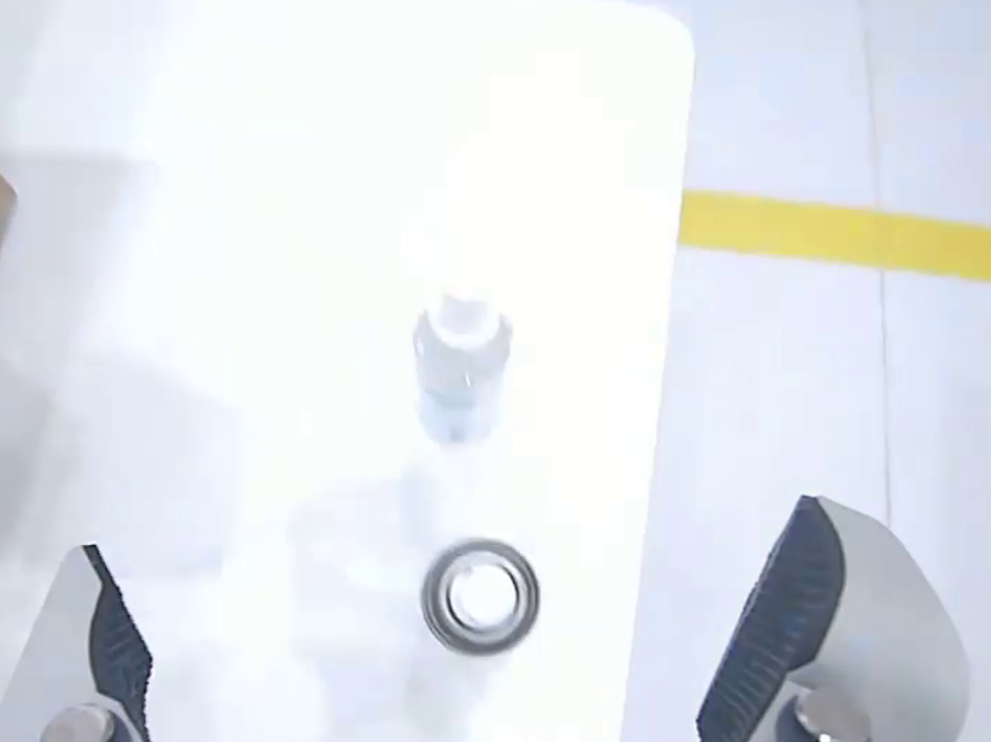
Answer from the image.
| the can at column 482, row 591 breadth (millimetres) | 57 |
